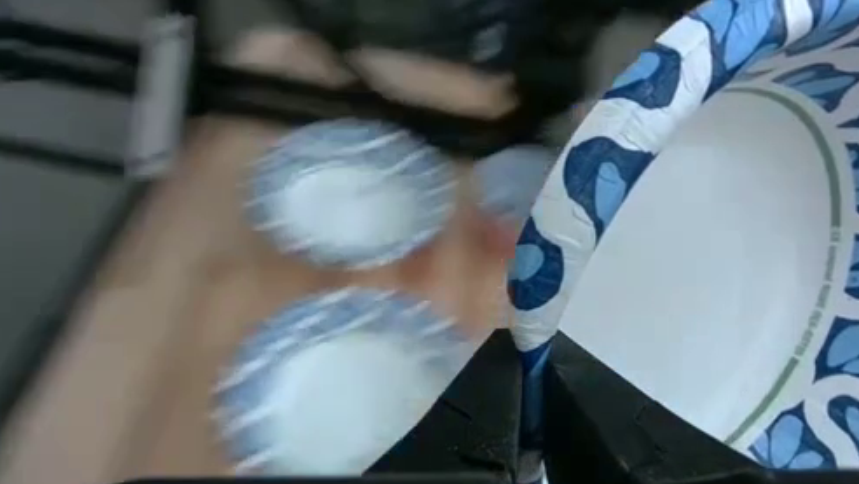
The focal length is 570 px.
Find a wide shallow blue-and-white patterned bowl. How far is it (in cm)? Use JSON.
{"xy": [353, 184], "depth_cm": 60.6}
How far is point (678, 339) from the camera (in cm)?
16.0
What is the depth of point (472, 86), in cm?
78.8
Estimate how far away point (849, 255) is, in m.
0.169
